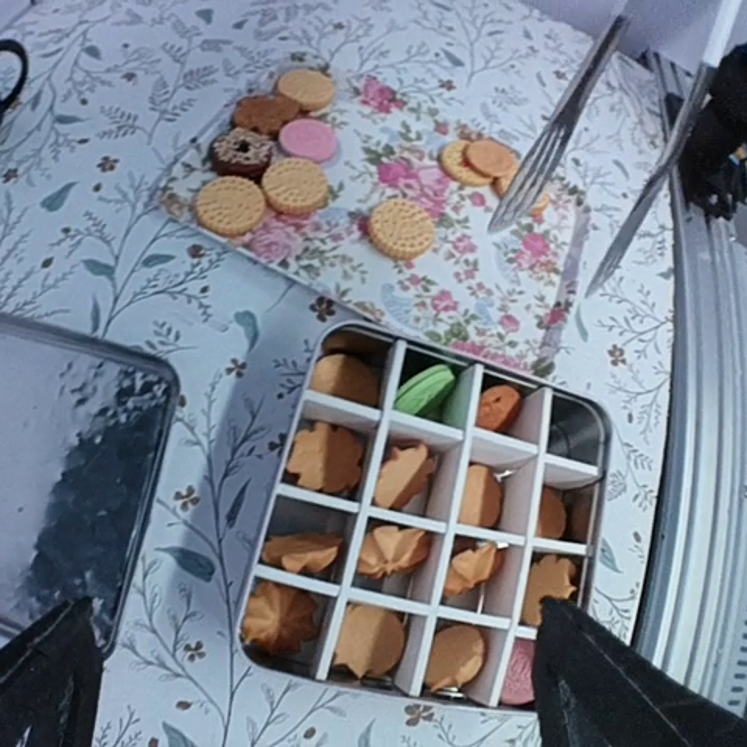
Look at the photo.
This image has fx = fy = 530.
If a level laser beam moves downward across the image from its top, which of the lid or the cookie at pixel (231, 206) does it cross first? the cookie
To start with the rightmost of the two items in the image, which should the arm pick up, the lid or the cookie? the cookie
If a zoomed-in crop is centered on the lid and I want it on the cookie instead, which way do I slide the crop, right or left? right
